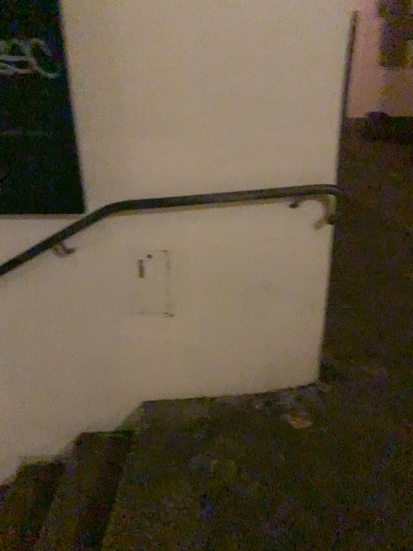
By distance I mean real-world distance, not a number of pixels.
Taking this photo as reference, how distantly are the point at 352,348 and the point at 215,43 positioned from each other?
1462 millimetres

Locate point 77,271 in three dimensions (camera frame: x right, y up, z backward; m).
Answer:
(-0.48, -0.01, -1.71)

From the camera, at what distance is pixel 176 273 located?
67.8 inches

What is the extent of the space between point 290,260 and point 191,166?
1.69 feet

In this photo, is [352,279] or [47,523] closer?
[47,523]

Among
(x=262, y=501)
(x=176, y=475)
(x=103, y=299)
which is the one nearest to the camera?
(x=262, y=501)

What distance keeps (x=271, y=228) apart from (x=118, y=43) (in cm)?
79

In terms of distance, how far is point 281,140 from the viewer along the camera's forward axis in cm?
154

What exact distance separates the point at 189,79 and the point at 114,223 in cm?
55

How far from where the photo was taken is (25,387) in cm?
193

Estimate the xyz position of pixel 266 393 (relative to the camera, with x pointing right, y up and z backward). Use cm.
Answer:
(26, -53, -194)

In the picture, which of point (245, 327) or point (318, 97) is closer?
point (318, 97)

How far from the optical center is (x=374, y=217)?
3.88m

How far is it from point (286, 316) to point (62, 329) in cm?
89

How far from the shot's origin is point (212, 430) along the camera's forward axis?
177 cm

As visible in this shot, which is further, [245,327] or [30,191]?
[245,327]

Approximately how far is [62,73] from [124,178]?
1.23ft

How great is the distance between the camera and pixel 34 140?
1447mm

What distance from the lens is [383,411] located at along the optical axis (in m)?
1.77

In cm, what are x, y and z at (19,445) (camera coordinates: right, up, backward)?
(-85, -80, -208)

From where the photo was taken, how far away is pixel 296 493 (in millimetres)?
1487

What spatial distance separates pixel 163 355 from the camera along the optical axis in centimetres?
187

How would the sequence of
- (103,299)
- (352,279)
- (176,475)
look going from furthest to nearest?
(352,279) → (103,299) → (176,475)
